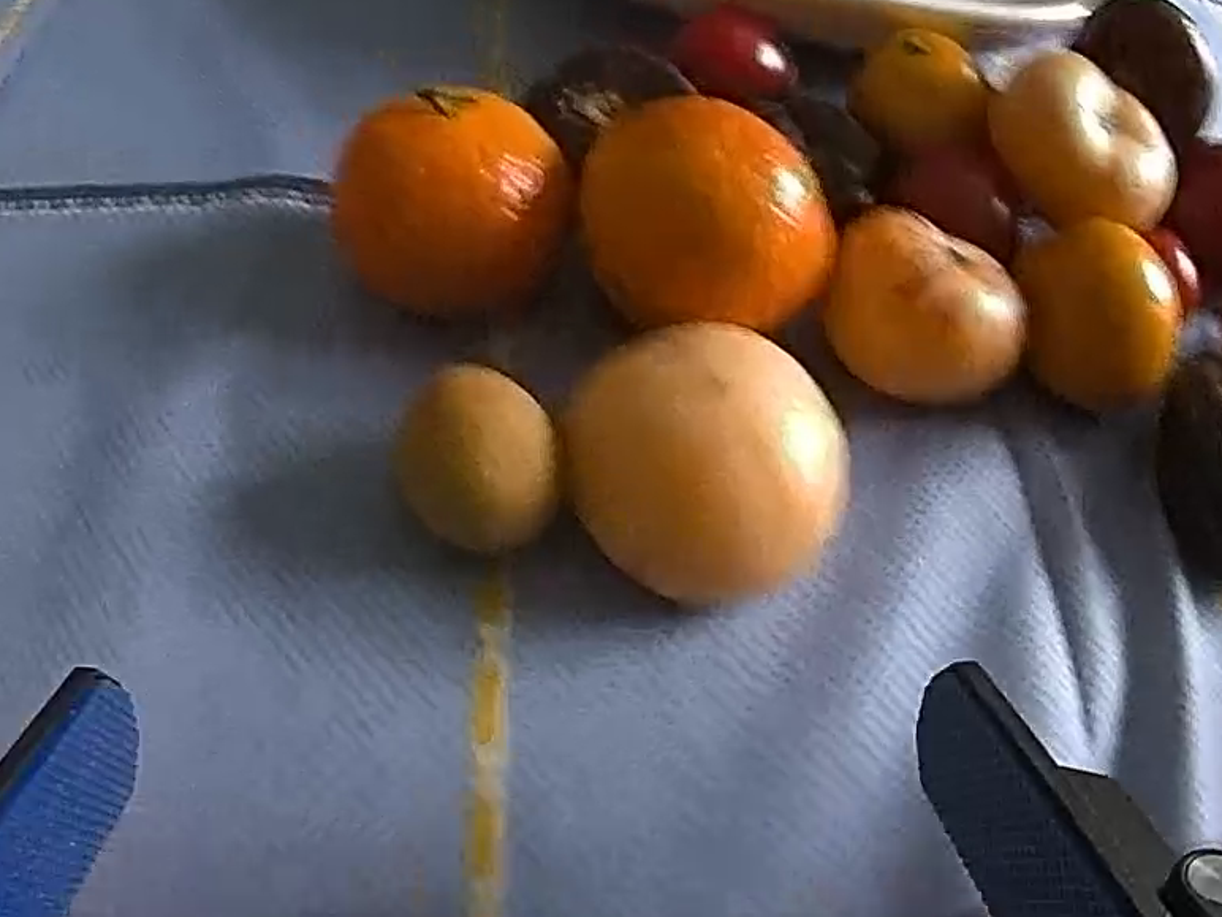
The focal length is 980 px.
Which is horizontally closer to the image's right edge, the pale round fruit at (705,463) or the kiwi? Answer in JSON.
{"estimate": "the pale round fruit"}
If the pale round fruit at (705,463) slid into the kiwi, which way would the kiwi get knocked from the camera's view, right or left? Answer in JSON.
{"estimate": "left"}
